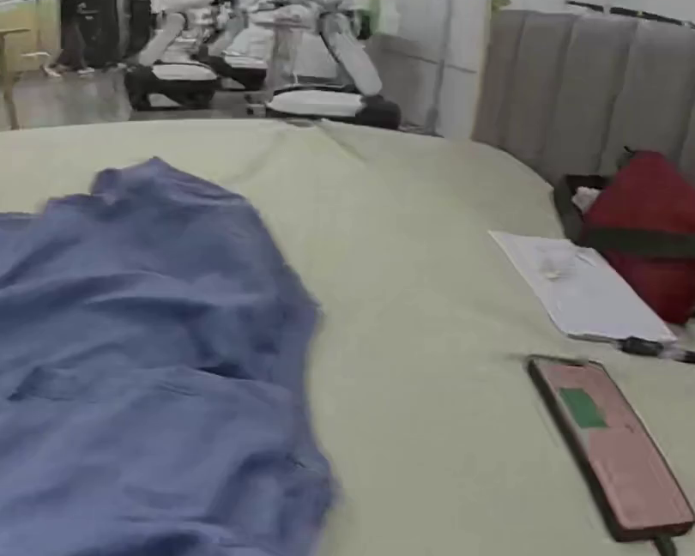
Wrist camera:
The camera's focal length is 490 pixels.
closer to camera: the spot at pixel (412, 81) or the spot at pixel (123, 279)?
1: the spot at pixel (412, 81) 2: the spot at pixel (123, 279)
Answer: 2
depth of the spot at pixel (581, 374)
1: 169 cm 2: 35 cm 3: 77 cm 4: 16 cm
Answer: 2
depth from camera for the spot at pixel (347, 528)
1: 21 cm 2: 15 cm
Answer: 1
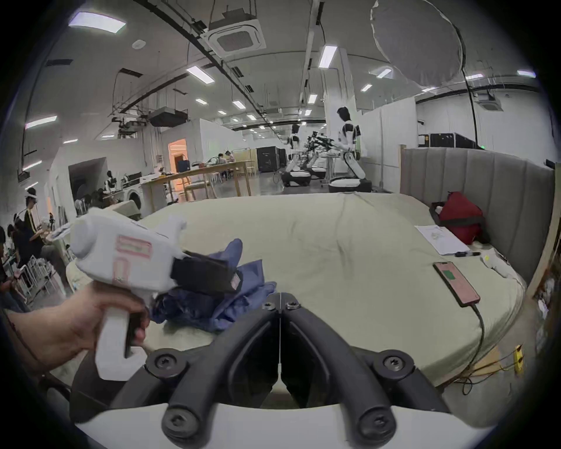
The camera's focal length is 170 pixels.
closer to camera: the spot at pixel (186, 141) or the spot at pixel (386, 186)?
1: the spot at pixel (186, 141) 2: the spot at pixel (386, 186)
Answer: 2
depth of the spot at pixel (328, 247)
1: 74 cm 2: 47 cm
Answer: 2
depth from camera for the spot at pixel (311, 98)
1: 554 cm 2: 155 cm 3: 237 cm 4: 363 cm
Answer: 1
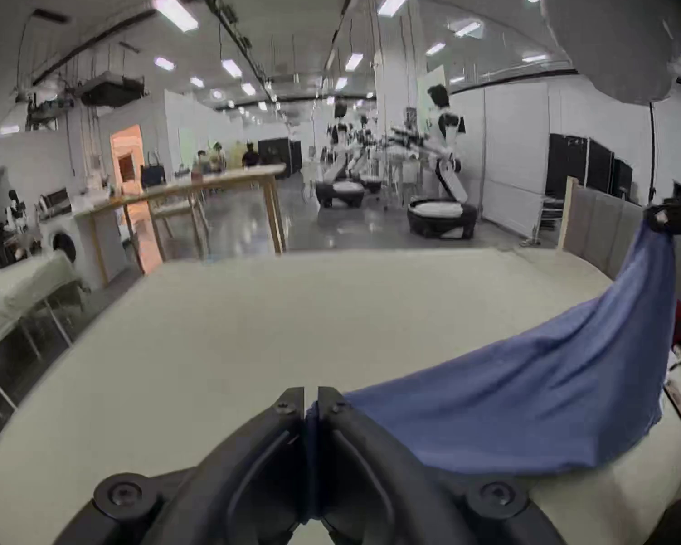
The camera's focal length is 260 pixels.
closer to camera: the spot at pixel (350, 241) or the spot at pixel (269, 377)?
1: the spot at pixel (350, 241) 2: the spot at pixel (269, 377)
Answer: 2
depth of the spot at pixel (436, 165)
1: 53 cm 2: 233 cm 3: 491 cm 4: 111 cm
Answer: 2
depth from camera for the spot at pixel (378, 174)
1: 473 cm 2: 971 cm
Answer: 1
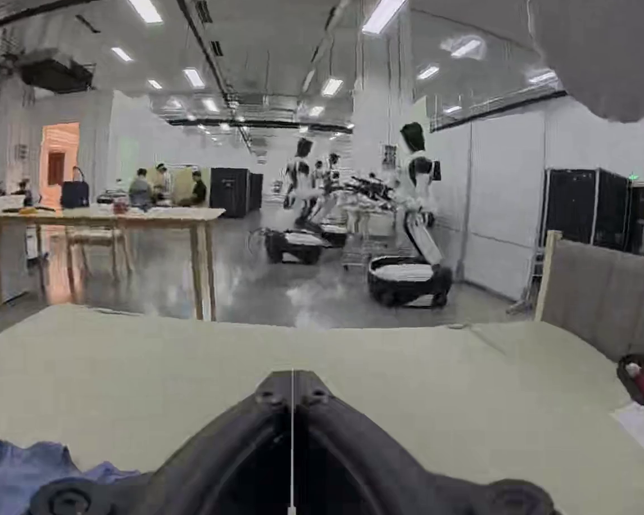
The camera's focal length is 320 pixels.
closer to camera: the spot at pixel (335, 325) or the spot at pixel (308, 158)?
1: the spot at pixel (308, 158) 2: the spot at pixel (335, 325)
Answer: 2
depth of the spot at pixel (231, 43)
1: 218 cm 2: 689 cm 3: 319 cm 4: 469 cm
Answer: 2
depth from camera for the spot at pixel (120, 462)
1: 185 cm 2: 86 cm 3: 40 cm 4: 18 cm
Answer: 3
